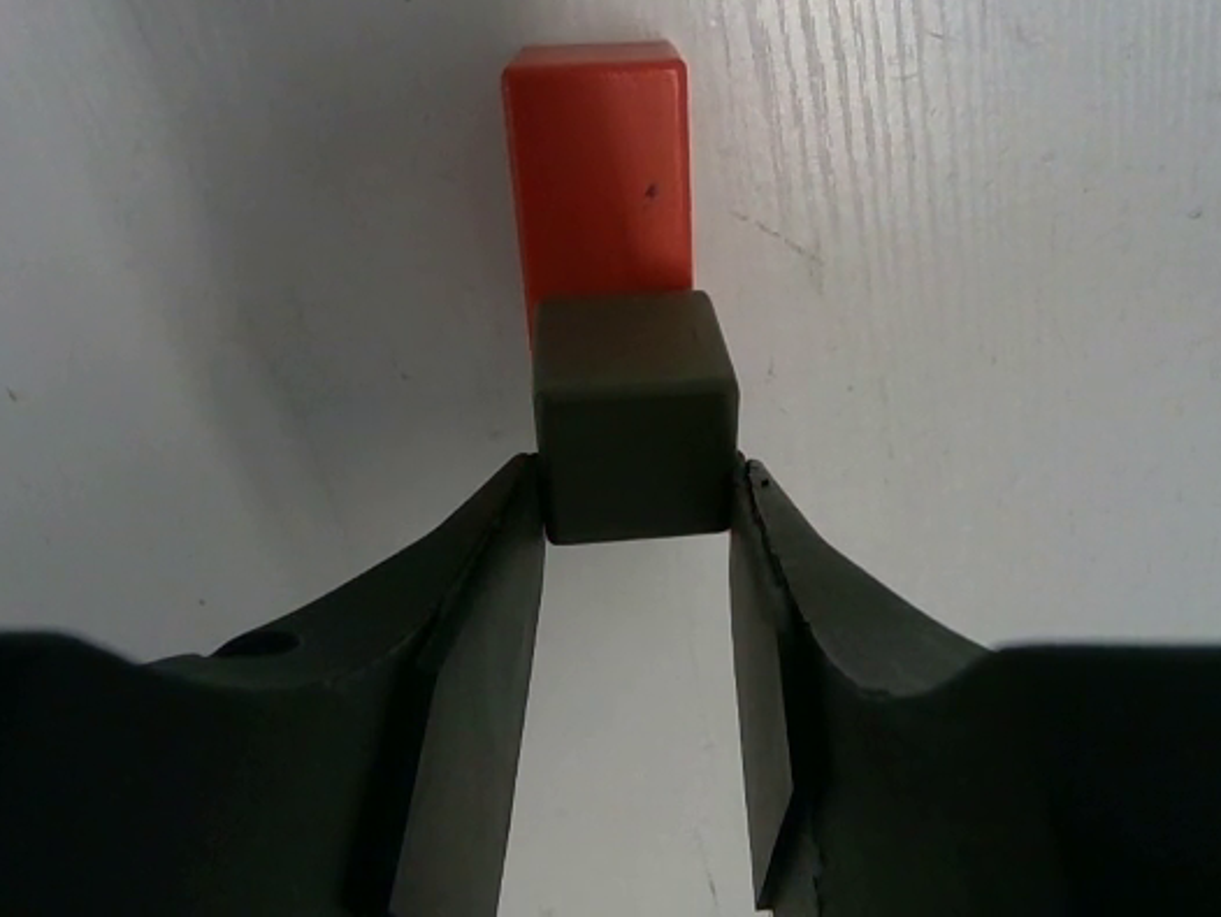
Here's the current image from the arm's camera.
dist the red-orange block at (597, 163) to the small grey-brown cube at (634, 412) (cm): 4.5
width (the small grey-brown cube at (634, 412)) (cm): 2.9
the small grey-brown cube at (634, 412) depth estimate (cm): 12.9
